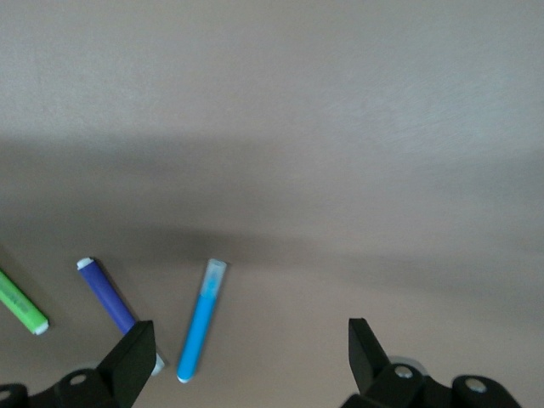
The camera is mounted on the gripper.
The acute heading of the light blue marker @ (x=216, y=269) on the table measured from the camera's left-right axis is 73 degrees.
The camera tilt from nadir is 13 degrees.
